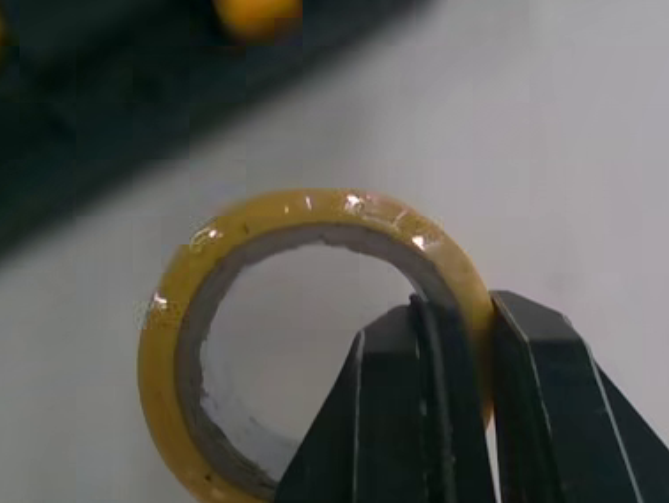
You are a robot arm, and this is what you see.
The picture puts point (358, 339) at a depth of 3.2 inches.
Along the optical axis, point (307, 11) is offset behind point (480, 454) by 3.5 inches.
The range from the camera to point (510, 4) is 6.1 inches.
